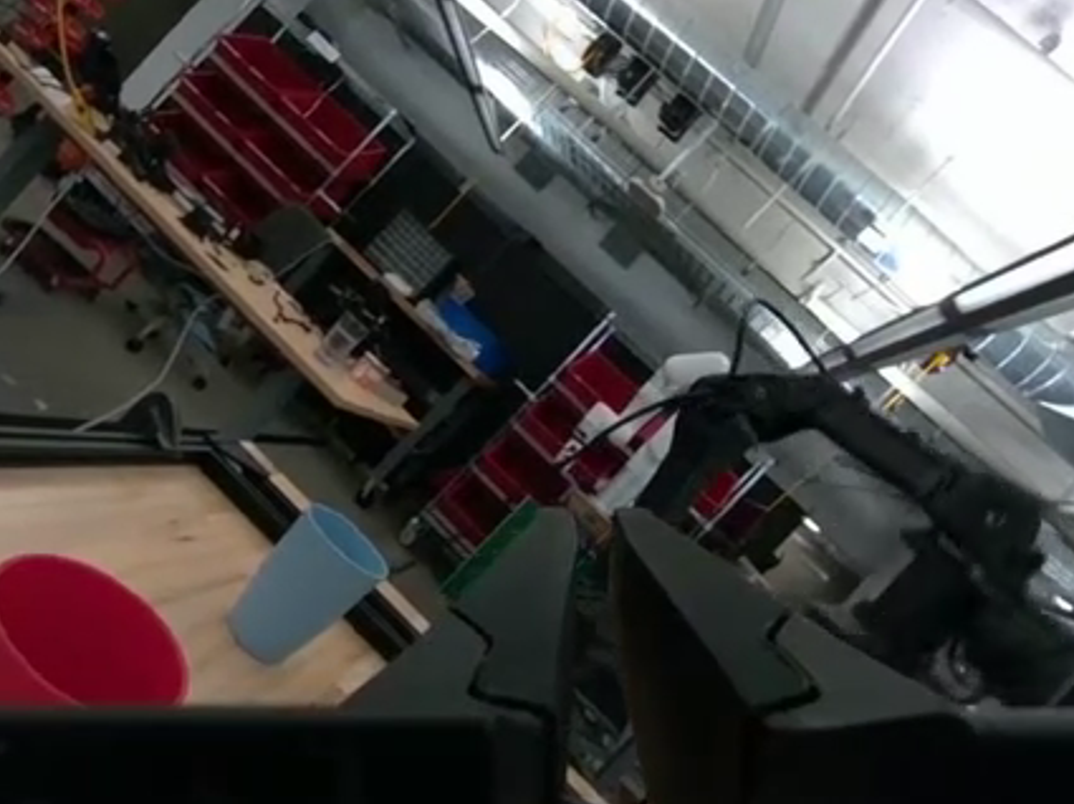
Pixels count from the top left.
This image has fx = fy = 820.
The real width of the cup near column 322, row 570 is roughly 2.7 in.
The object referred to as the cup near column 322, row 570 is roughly 4.6 in long.
